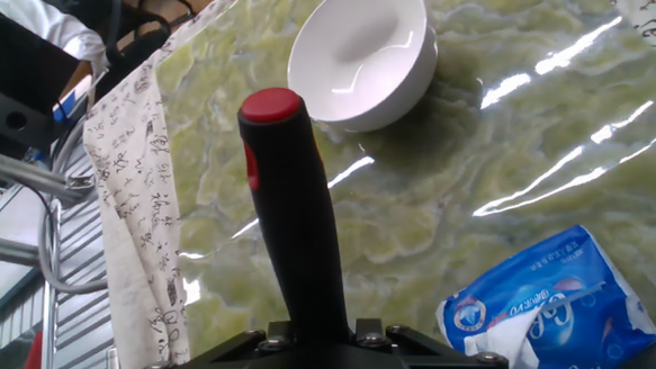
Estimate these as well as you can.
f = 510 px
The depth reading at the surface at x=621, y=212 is 42.3 centimetres.
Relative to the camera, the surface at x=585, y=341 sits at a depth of 37.4 centimetres.
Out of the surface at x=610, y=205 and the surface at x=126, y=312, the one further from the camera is the surface at x=126, y=312.
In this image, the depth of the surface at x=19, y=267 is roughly 104.9 centimetres.
